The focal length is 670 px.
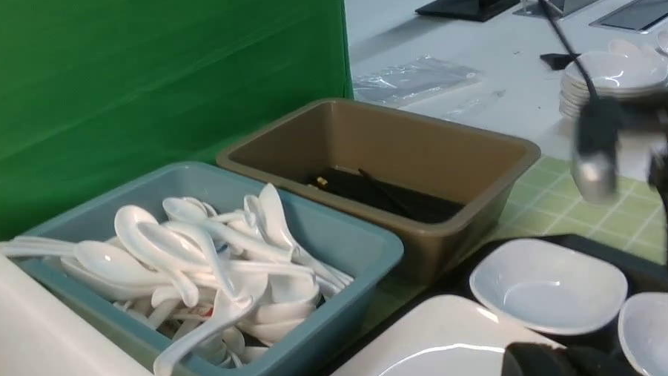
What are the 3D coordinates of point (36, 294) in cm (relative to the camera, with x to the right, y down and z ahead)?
(-20.1, 7.2, 44.4)

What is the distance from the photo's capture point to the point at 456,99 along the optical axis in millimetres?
1111

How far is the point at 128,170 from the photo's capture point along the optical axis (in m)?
0.71

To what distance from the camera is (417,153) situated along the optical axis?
33.01 inches

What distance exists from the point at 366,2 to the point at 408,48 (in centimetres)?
39.6

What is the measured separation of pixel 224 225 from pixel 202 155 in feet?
0.62

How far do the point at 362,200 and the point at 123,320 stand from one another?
384 mm

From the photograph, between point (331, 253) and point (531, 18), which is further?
point (531, 18)

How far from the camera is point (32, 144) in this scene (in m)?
0.63

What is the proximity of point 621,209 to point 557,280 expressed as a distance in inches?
7.50

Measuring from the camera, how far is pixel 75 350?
15.80 inches

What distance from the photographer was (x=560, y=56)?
1258 millimetres

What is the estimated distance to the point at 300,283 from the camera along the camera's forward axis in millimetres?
564

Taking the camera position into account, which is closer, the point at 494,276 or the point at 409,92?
the point at 494,276

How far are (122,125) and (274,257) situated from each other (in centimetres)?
23.6

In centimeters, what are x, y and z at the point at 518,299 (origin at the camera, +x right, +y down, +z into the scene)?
(17.2, 10.5, 63.2)

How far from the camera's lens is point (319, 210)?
641mm

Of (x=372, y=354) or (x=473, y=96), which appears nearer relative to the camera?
(x=372, y=354)

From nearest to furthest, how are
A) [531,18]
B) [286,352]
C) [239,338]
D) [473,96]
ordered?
[286,352]
[239,338]
[473,96]
[531,18]

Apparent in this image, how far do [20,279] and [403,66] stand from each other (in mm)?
930

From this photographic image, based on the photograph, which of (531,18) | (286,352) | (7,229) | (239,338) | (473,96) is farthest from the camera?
(531,18)

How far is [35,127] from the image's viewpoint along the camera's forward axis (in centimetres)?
62.3

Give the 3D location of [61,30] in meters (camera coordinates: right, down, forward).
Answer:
(-0.249, -0.145, 0.613)
